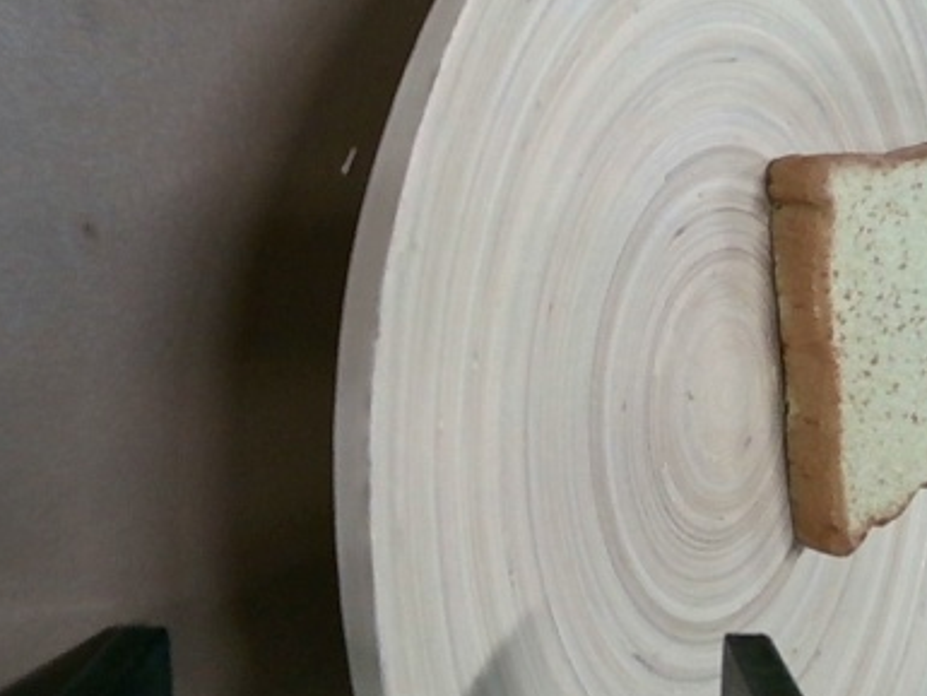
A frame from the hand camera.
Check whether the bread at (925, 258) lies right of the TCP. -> Yep.
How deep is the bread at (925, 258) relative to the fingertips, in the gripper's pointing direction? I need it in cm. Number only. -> 12.0
